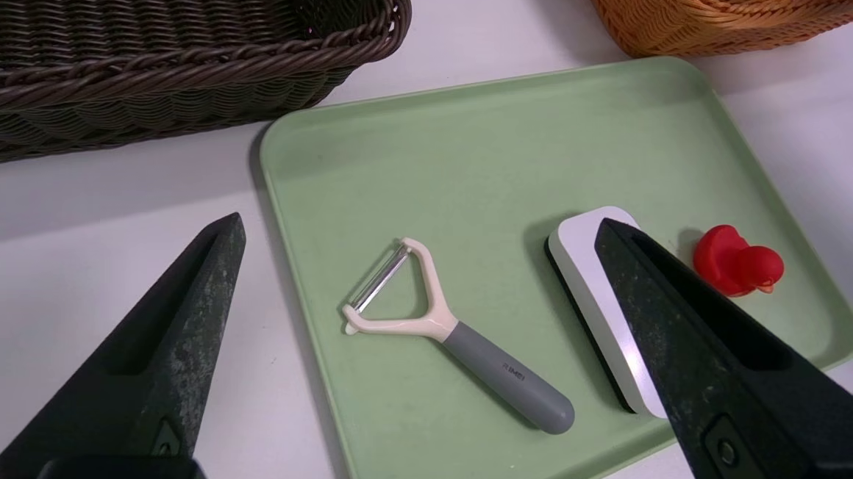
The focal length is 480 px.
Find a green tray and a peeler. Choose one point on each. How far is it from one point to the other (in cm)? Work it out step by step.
Green tray: at (459, 167), depth ≈ 33.2 cm
Peeler: at (511, 380), depth ≈ 26.4 cm
Gap across the image ≈ 13.1 cm
Depth gap = 33.2 - 26.4 = 6.8 cm
Straight-line distance = √(gap across the image² + depth gap²) = √(13.1² + 6.8²) = 14.8 cm
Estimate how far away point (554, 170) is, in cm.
34.8
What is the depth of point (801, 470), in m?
0.062
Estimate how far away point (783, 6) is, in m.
0.339
